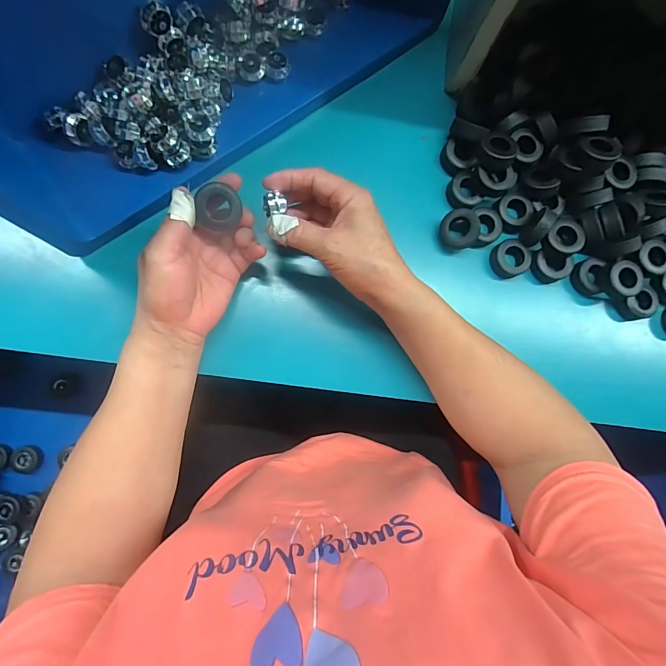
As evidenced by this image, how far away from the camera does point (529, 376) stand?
0.30 meters

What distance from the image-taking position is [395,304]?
0.29m

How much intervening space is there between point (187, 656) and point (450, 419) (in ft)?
0.82

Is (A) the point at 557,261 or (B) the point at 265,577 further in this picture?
(A) the point at 557,261

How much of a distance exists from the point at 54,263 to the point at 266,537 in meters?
0.30

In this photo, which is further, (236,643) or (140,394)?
(140,394)

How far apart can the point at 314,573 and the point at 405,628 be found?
0.199ft

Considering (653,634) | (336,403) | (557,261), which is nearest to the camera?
(653,634)

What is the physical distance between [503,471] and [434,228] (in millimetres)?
242

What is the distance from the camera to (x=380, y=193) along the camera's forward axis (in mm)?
395

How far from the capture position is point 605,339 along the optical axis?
1.279ft

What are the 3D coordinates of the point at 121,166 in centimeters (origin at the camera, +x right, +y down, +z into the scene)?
(-18.6, -14.6, 32.2)

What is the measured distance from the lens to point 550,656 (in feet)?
0.56

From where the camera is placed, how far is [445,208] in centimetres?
38.1

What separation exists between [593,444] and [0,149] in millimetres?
514

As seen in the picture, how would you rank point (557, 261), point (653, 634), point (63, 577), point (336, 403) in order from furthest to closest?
point (336, 403)
point (557, 261)
point (63, 577)
point (653, 634)

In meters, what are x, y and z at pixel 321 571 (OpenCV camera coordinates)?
(-0.007, 0.144, 0.221)

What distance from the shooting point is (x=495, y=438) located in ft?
1.01

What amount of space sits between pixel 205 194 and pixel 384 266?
0.499ft

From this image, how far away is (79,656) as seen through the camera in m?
0.19

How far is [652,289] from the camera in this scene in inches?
15.47

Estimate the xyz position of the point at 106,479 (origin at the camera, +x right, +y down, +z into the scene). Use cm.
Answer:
(-16.7, 10.7, 26.9)

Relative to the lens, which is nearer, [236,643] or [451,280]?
[236,643]
